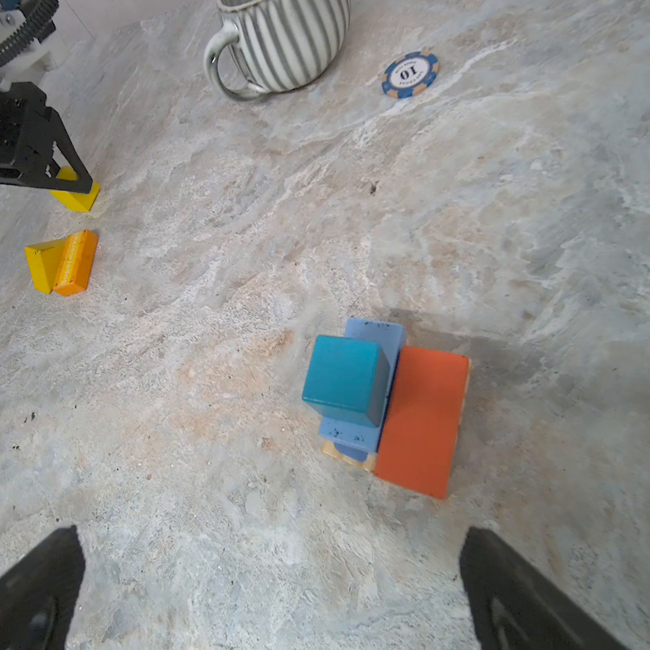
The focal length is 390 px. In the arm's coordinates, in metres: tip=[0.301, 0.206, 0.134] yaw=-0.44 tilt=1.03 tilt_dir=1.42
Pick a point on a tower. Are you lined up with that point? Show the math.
Tower: at (387, 400)
Going straight down, the gripper lands at: (372, 553)
Gap right in the picture ≈ 0.022 m
Gap up in the picture ≈ 0.059 m
Picture right, in the arm's axes = (cos(yaw), sin(yaw)) = (cos(-0.44), sin(-0.44)) = (0.905, -0.426)
Picture up, in the arm's axes = (-sin(yaw), cos(yaw)) = (0.426, 0.905)
Move = gap right * picture right + gap up * picture up = 0.022 * (0.905, -0.426) + 0.059 * (0.426, 0.905) = (0.045, 0.044) m
New position = tip + move = (0.301, 0.206) + (0.045, 0.044) = (0.346, 0.250) m
Length of the move = sqrt(0.045^2 + 0.044^2) = 0.063 m
Lined up (within 0.02 m)? 0.063 >= 0.02, so no
